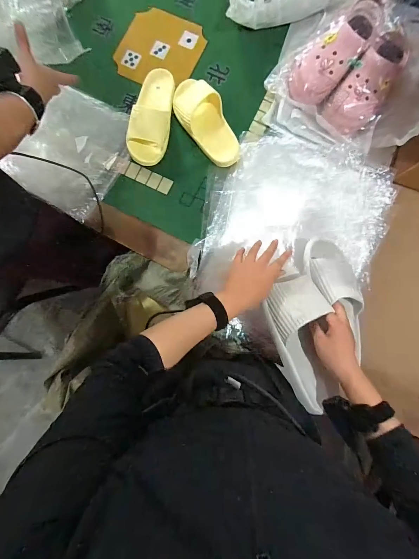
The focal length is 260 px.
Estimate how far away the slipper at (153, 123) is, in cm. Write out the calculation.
Opposite edges: (158, 68), (142, 166)
Physical span across the view: about 24.2 cm
Span in the image = sqrt((158 - 142)^2 + (166 - 68)^2) = 99 px
Distance = focal length * physical span / span in the image = 260 * 24.2 / 99 = 63.6 cm
